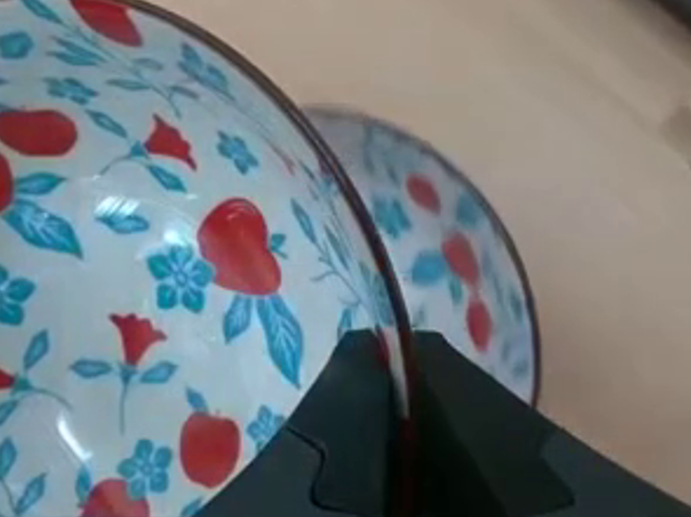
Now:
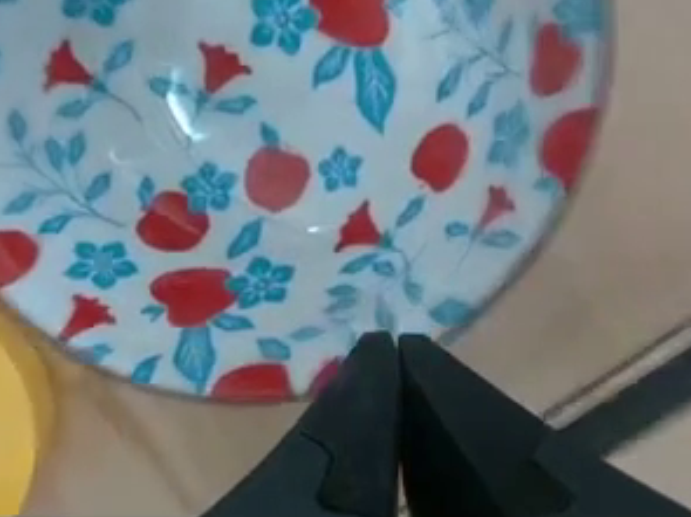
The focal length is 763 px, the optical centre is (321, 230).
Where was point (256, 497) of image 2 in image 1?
on the gripper
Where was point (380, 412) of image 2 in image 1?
on the gripper
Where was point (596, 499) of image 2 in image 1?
on the gripper
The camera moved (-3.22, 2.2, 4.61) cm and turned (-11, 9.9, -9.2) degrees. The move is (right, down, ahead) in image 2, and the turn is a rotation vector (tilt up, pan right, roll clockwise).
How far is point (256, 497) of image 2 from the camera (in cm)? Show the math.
Same point in image 1: it moves with the camera, so can't triangulate
Depth ≈ 6.2 cm
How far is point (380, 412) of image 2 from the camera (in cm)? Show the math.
Same point in image 1: it moves with the camera, so can't triangulate
Depth ≈ 7.9 cm
